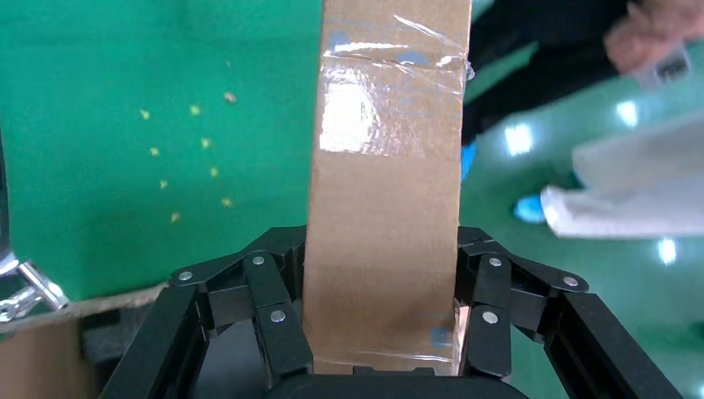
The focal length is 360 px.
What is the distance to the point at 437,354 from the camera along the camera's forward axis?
0.403 ft

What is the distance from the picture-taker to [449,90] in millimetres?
121

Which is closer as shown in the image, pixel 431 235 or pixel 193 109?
pixel 431 235

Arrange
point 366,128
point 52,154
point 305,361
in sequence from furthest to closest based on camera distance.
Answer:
1. point 52,154
2. point 366,128
3. point 305,361

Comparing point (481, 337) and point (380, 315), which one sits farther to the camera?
point (380, 315)

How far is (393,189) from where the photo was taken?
4.77 inches

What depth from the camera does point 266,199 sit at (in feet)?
1.828

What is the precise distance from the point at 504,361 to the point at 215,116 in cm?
55.9

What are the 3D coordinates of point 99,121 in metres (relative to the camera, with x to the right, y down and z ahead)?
(-0.368, -0.118, 0.517)

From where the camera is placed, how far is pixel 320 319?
122mm

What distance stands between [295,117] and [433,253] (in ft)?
1.627

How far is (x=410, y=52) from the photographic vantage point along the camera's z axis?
0.121 meters

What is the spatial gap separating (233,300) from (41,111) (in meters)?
0.584

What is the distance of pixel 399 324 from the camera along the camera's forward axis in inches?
4.82

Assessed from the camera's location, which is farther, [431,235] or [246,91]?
[246,91]

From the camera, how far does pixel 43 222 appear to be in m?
0.492

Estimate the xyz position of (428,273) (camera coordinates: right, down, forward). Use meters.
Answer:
(0.025, 0.024, 0.122)

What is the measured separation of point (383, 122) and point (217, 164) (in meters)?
0.480

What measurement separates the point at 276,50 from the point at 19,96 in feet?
1.191

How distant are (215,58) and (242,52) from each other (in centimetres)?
4.1

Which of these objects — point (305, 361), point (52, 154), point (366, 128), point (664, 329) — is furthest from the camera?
point (664, 329)

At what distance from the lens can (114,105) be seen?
0.523 m

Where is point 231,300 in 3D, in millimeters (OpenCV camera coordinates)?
(-37, 29, 108)
